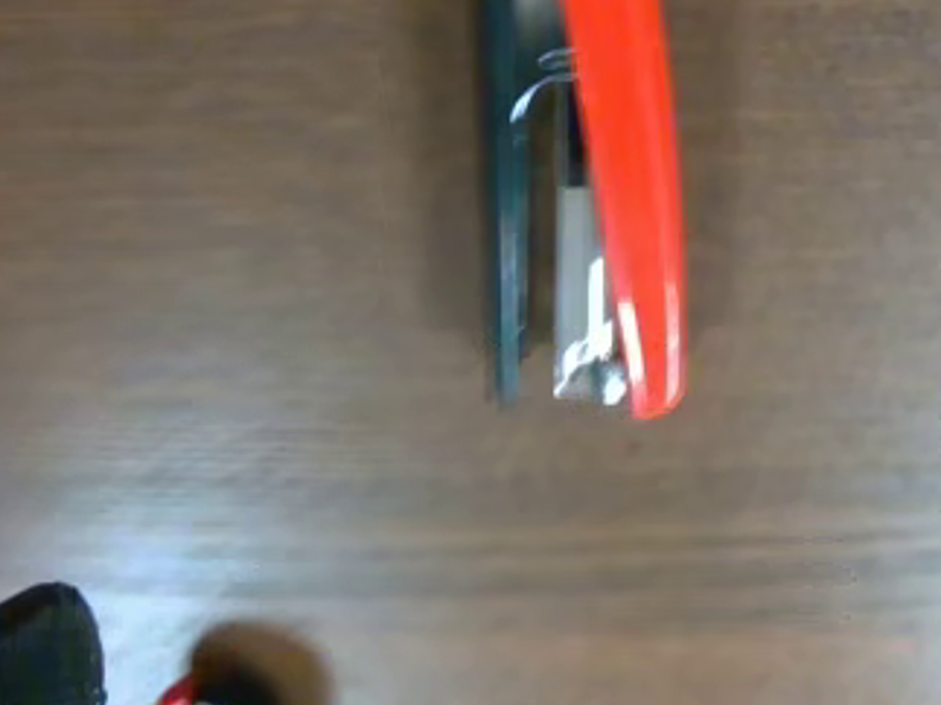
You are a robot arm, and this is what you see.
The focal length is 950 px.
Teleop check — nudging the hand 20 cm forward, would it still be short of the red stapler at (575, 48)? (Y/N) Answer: N
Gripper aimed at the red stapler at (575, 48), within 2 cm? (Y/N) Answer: N
